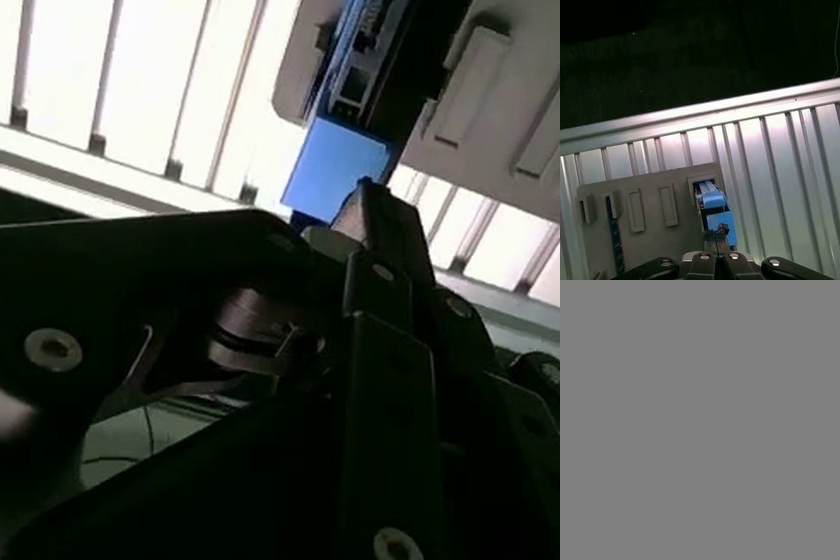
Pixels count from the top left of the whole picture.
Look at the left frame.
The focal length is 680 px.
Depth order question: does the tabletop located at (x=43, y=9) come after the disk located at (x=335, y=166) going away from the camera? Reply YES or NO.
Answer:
YES
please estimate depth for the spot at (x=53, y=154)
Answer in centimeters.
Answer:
35.4cm
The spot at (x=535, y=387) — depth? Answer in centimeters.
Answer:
11.7cm
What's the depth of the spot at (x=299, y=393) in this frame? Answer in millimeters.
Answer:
94mm
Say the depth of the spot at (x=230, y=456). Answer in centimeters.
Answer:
7.9cm
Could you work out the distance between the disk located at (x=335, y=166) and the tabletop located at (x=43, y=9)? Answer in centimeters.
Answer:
21.1cm
